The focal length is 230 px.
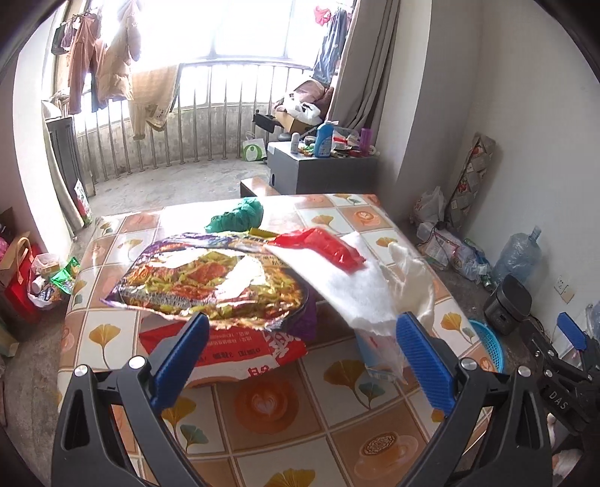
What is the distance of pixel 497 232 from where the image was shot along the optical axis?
112.6 cm

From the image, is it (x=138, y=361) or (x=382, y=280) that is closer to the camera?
(x=138, y=361)

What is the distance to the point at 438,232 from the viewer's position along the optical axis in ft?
4.021

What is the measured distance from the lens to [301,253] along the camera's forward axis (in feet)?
0.698

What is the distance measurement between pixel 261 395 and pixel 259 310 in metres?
0.113

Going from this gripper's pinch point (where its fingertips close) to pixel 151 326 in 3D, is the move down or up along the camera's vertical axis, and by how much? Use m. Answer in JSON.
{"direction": "down", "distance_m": 0.024}

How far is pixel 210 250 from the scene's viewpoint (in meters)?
0.203

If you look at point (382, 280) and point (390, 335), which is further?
point (382, 280)

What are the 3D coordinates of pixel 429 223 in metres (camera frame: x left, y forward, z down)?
(-0.820, 1.294, -0.184)

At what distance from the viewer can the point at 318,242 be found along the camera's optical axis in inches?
8.72

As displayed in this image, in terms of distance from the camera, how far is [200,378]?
0.573 feet

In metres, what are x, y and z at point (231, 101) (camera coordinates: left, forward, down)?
(0.643, 1.768, -1.425)

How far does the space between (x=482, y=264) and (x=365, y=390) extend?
129.9cm

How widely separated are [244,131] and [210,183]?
78.3 cm

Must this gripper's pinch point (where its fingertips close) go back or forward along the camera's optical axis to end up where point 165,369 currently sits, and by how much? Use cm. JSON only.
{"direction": "back", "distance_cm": 6.7}

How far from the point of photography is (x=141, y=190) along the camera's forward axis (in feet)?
4.898

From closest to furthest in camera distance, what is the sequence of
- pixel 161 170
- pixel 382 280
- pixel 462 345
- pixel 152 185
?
pixel 382 280 → pixel 462 345 → pixel 152 185 → pixel 161 170

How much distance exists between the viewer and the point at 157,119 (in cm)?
152.0

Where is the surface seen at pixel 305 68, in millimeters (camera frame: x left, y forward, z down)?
(-55, 1737, -1811)

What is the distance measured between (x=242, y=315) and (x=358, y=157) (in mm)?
1194

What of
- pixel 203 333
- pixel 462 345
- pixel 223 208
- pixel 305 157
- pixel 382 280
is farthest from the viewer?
pixel 305 157

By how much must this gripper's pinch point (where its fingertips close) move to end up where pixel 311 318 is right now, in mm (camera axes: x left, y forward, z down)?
(-8, 33, 14)

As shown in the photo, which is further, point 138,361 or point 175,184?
point 175,184

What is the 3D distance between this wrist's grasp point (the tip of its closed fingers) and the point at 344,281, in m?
0.059

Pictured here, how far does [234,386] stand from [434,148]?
1.552 m

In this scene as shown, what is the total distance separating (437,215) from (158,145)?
8.005 ft

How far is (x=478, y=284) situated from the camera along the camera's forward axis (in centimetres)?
105.8
